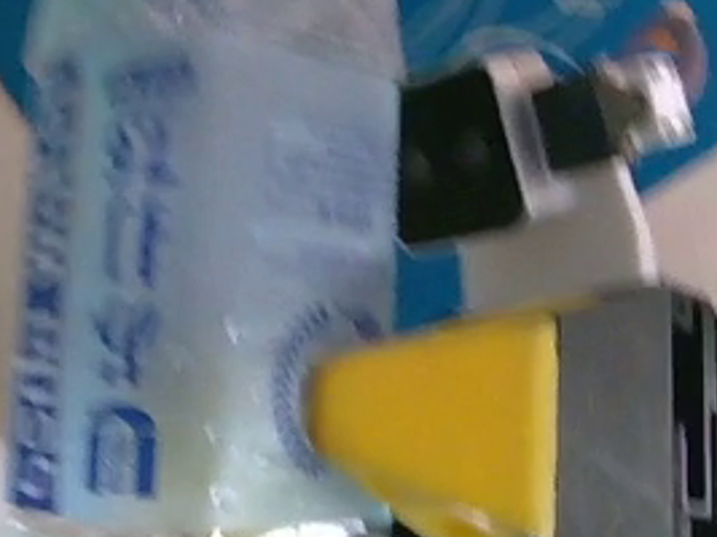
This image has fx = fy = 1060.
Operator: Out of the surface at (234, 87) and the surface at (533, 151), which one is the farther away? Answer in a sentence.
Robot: That would be the surface at (533, 151).
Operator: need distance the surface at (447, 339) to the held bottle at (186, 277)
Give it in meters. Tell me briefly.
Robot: Roughly 0.041 meters in a straight line.
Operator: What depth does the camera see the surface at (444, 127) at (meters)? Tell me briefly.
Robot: Roughly 0.250 meters.
